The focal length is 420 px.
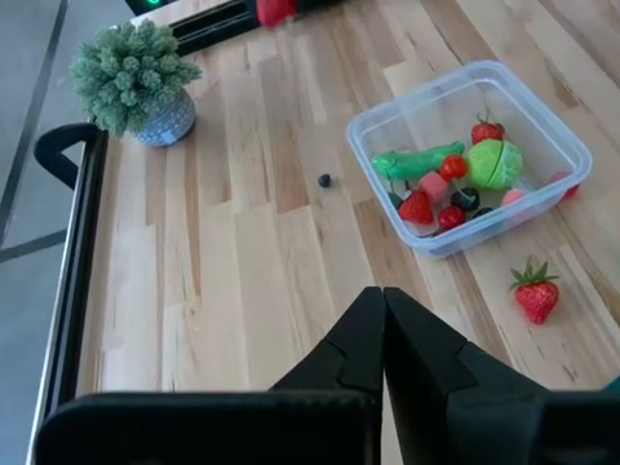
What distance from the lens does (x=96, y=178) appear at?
0.596 meters

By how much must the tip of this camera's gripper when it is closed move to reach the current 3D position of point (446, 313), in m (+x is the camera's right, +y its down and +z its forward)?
(0.098, 0.050, 0.247)

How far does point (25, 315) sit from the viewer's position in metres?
1.786

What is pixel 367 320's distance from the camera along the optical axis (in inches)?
3.22

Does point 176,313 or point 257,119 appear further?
point 257,119

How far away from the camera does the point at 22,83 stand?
2877mm

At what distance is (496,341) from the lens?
0.329 metres

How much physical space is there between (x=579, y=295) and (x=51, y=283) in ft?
6.548

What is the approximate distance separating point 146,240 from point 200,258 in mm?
85

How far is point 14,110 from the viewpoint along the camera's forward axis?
272.1 cm

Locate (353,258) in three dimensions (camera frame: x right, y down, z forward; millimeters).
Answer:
(44, 26, 412)

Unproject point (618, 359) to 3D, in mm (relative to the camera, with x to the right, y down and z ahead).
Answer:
(235, 97, 294)

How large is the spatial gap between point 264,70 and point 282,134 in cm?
14.5

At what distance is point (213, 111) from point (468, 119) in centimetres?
34.7

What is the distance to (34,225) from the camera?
81.81 inches

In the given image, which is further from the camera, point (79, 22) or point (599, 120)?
point (79, 22)

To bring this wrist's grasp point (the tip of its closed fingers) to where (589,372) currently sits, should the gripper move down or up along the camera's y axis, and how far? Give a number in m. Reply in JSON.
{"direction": "down", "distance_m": 0.087}

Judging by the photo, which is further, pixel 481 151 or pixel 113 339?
pixel 113 339

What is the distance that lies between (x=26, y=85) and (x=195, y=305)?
3.092m

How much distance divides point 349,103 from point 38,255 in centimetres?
191.3

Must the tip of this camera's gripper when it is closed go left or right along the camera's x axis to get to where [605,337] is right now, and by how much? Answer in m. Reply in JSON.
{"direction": "right", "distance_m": 0.211}

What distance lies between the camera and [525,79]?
46.2 cm

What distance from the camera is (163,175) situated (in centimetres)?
56.7

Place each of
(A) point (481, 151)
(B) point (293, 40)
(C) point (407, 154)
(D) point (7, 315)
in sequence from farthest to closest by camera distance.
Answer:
(D) point (7, 315) > (B) point (293, 40) > (C) point (407, 154) > (A) point (481, 151)

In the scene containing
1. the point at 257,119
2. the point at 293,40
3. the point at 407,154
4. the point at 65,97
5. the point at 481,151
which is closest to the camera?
the point at 481,151

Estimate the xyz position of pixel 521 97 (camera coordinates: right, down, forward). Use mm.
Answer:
(212, -136, 401)

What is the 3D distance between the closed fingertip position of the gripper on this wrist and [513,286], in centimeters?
28.6
